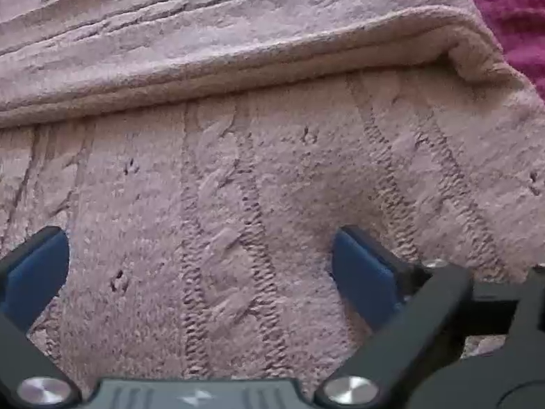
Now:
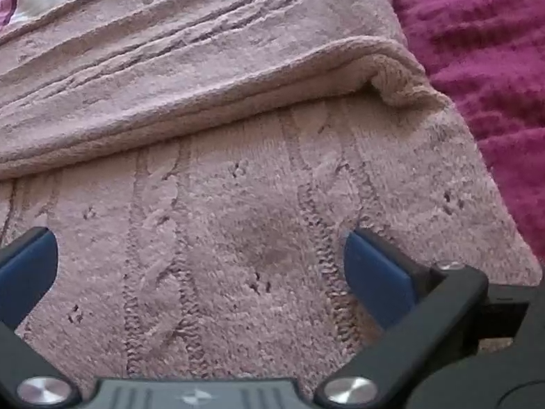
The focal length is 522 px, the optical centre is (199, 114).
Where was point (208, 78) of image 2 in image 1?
[265, 33]
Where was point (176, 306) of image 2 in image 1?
[249, 282]
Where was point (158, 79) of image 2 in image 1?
[207, 30]
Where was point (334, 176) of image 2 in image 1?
[413, 150]
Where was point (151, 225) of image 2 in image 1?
[211, 186]
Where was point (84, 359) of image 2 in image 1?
[131, 334]
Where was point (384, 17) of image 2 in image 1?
out of view
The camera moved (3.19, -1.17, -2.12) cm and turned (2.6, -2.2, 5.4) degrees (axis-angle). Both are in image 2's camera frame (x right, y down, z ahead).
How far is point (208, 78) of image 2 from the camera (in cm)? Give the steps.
In image 1: (265, 33)
Lens distortion: small
Without the rotation = (265, 33) rotated by (-2.6, 2.2, -5.4) degrees = (278, 50)
Parallax in x = 278 − 208 = 70 px
Pixels from centre = 278 − 199 = 79 px
Depth = (focal length × move right − pixels from centre × move ahead) ÷ parallax = (522 × 3.19 − 79 × (-2.12)) ÷ 70 = (1665.18 − (-167.48)) ÷ 70 = 1832.66 ÷ 70 = 26.2 cm
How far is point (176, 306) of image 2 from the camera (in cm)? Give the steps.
In image 1: (249, 282)
Lens distortion: too large to triangulate
Depth ≈ 17.0 cm
